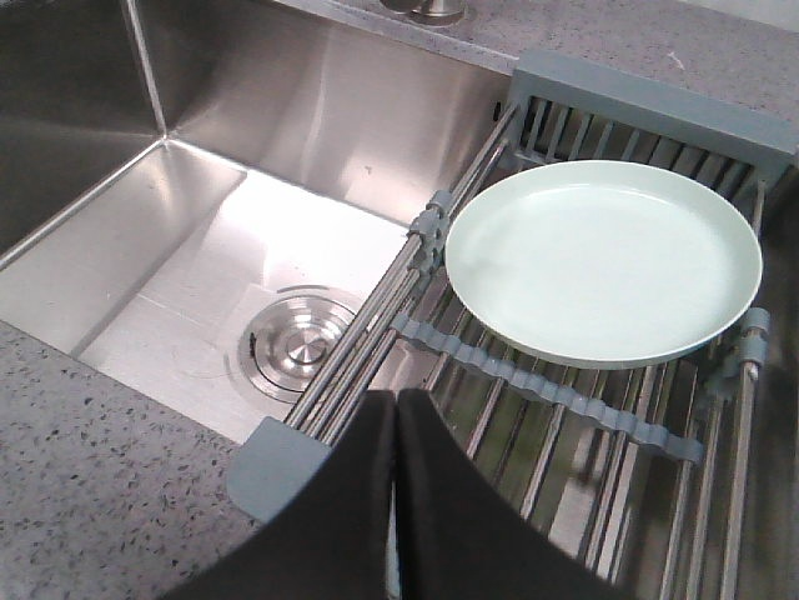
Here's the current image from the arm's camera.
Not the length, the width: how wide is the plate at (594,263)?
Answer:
0.175 m.
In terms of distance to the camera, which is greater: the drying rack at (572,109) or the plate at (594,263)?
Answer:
The drying rack.
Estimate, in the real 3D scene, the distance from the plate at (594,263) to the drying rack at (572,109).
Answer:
0.130 m.
